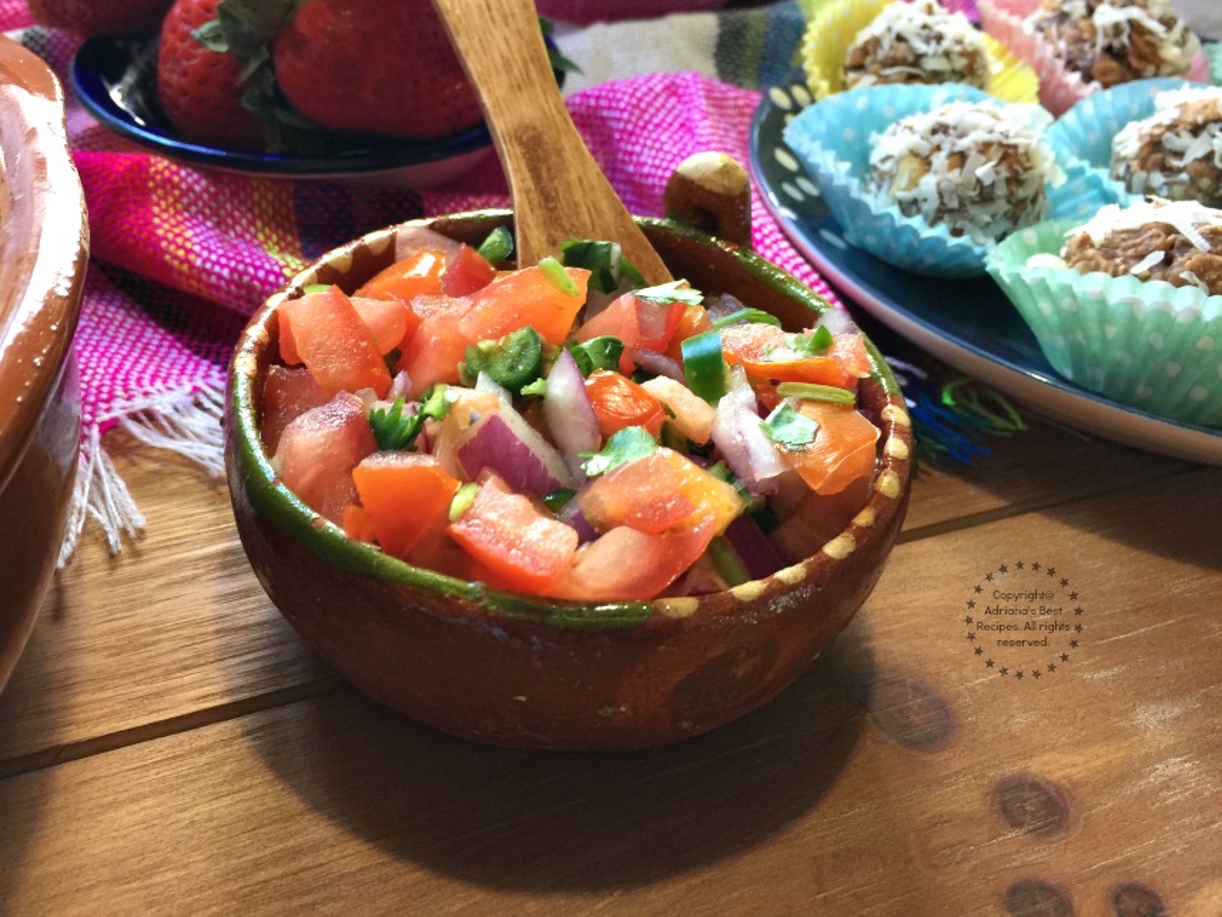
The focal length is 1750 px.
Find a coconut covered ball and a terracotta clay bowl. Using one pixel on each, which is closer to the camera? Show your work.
Coconut covered ball: pixel (968, 167), depth ≈ 36.3 cm
Terracotta clay bowl: pixel (558, 641), depth ≈ 24.6 cm
Comparison: 24.6 < 36.3
Answer: terracotta clay bowl
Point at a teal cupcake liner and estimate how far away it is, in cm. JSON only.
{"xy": [874, 213], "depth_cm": 36.1}
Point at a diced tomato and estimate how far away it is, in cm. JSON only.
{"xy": [659, 497], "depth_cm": 25.7}
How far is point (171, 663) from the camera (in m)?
0.28
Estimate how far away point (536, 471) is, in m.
0.27
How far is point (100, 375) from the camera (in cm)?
33.5
